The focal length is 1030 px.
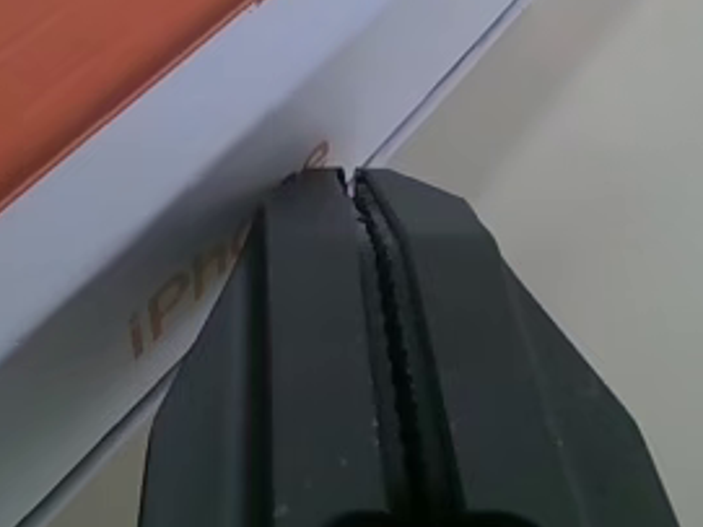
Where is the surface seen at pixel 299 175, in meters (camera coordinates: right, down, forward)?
(-0.005, -0.009, 0.098)

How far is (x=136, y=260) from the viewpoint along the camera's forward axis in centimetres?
8.5

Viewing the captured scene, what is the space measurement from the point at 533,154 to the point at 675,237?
24mm

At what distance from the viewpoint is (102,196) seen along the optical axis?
83mm

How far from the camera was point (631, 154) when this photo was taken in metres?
0.160

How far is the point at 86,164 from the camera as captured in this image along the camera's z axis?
3.33 inches

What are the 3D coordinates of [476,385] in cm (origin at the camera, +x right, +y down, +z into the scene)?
(0.8, 0.8, 6.7)

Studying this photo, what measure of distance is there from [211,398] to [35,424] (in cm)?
2.4

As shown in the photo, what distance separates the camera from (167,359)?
103 mm

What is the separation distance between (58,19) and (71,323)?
2.9 cm

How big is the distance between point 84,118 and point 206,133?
1.1 centimetres

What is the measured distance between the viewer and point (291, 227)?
87mm

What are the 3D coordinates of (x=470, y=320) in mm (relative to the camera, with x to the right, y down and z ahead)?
(8, 4, 73)

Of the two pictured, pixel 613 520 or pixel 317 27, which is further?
pixel 317 27

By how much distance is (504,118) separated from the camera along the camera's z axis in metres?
0.155

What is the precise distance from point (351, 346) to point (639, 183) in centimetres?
9.8

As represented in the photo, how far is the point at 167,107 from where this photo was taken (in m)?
0.089

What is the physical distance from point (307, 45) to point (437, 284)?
0.097 ft

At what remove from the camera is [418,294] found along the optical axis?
0.250ft
